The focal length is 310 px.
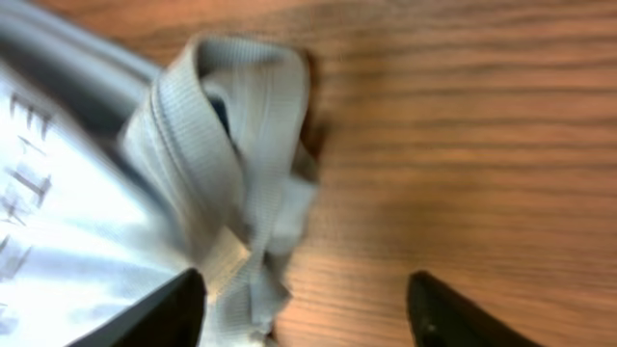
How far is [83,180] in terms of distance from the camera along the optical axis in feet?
0.45

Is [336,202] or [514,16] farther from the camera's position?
[336,202]

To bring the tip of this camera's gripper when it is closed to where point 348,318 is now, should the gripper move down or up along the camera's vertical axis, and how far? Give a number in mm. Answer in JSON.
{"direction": "down", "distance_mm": 44}

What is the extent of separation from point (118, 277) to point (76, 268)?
23mm

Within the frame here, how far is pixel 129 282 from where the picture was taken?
0.15m

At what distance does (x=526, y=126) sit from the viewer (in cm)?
12.3

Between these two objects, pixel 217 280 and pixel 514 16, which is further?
pixel 217 280

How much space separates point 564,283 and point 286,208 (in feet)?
0.45

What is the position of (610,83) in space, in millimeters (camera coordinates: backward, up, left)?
(-114, 33, -112)

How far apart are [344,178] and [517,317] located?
11.5 cm

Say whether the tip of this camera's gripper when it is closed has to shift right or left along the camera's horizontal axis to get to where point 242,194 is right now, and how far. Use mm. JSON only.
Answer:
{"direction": "left", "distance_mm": 25}

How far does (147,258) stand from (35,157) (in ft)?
0.22

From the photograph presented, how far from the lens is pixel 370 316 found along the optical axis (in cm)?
16.6

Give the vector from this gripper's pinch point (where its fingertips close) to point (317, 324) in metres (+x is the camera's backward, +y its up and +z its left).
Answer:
(-0.078, -0.049, -0.007)

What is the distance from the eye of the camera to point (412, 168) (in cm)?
13.4

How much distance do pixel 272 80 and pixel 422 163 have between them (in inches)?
2.81

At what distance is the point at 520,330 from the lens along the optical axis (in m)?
0.16

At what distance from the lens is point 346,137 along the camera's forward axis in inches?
5.23

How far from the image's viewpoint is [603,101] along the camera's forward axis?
0.12 metres

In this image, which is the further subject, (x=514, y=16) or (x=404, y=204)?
(x=404, y=204)

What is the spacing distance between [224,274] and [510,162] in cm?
12.9

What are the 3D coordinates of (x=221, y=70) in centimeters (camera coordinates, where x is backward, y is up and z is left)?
(-11.9, 3.9, 3.2)

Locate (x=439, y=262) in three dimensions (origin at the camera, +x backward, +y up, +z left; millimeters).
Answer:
(-150, -44, -64)

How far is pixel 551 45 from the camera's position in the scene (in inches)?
4.41

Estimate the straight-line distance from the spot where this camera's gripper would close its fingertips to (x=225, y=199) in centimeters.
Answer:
5.2
